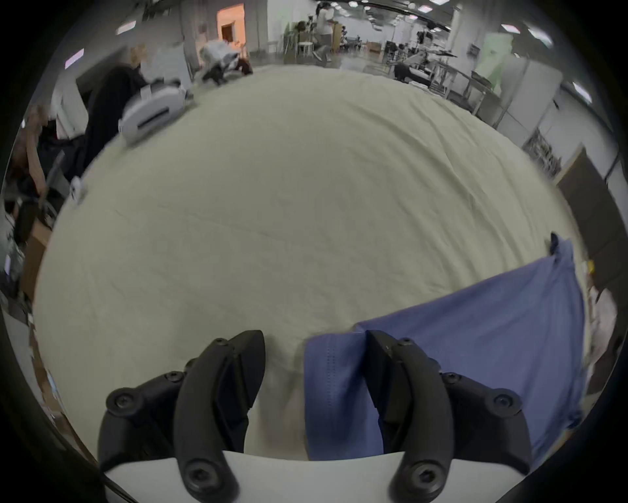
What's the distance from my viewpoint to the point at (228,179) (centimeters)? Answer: 14.6
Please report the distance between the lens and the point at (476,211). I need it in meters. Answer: 0.155
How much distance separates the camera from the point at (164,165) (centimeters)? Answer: 15.7
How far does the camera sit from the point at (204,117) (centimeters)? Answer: 20.4
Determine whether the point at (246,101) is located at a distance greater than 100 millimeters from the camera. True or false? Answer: True.
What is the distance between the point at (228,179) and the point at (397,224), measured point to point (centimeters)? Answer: 14.9
